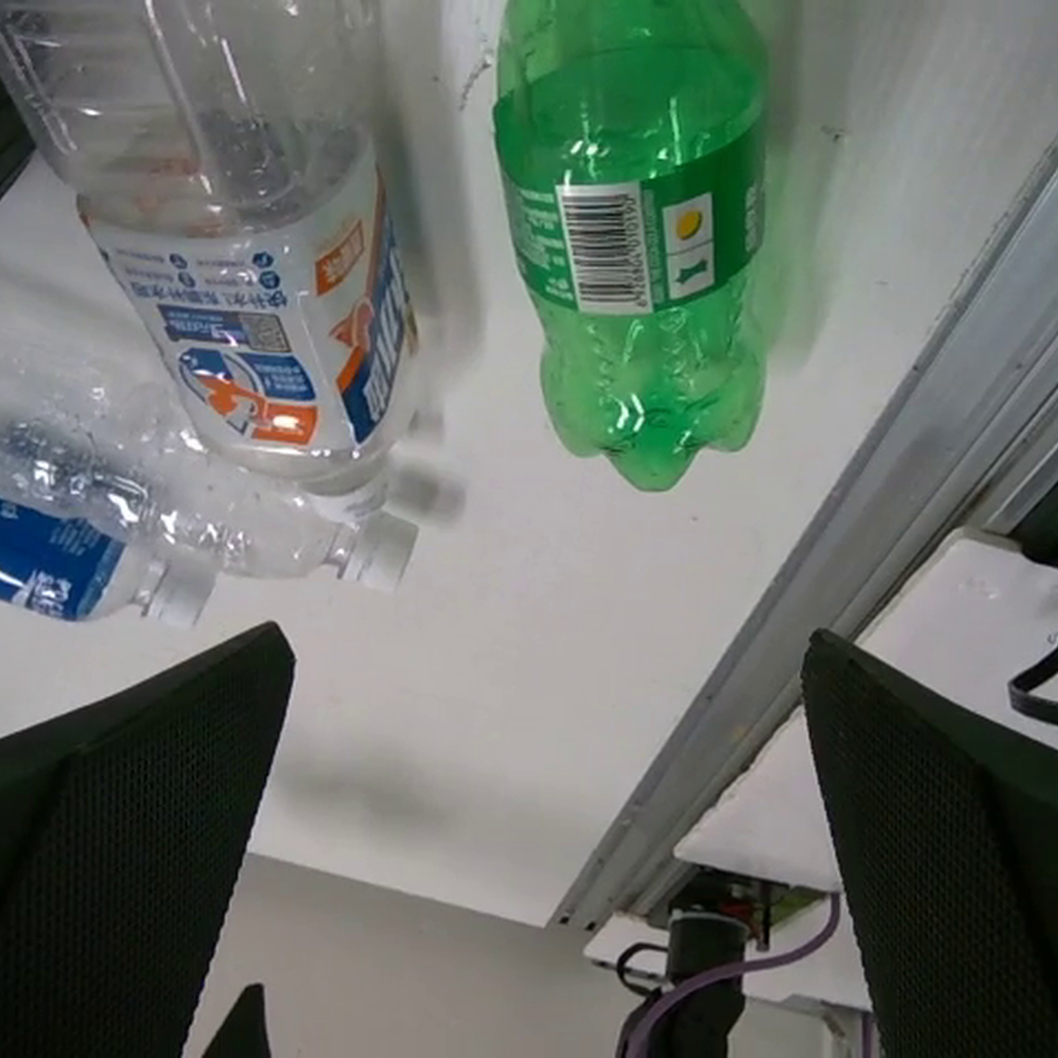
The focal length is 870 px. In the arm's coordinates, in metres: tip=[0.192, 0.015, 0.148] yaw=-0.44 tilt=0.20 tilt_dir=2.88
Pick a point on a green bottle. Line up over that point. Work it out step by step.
Green bottle: pixel (635, 221)
Where the gripper would land: (626, 332)
Offset right in the picture ≈ 0.001 m
Offset up in the picture ≈ 0.029 m
Picture right, in the arm's axes = (cos(yaw), sin(yaw)) = (cos(-0.44), sin(-0.44)) = (0.905, -0.426)
Picture up, in the arm's axes = (-sin(yaw), cos(yaw)) = (0.426, 0.905)
Move = offset right · picture right + offset up · picture up = 0.001 · (0.905, -0.426) + 0.029 · (0.426, 0.905) = (0.013, 0.026) m
New position = tip + move = (0.192, 0.015) + (0.013, 0.026) = (0.205, 0.041) m
Length of the move = √(0.013² + 0.026²) = 0.029 m
Already lined up (within 0.02 m)? 0.029 ≥ 0.02, so no
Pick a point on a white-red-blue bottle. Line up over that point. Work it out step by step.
White-red-blue bottle: pixel (250, 243)
Where the gripper would land: (626, 332)
Offset right in the picture ≈ -0.088 m
Offset up in the picture ≈ 0.013 m
Picture right, in the arm's axes = (cos(yaw), sin(yaw)) = (cos(-0.44), sin(-0.44)) = (0.905, -0.426)
Picture up, in the arm's axes = (-sin(yaw), cos(yaw)) = (0.426, 0.905)
Move = offset right · picture right + offset up · picture up = -0.088 · (0.905, -0.426) + 0.013 · (0.426, 0.905) = (-0.074, 0.049) m
New position = tip + move = (0.192, 0.015) + (-0.074, 0.049) = (0.118, 0.064) m
Length of the move = √((-0.074)² + 0.049²) = 0.089 m
Already lined up (within 0.02 m)? 0.089 ≥ 0.02, so no
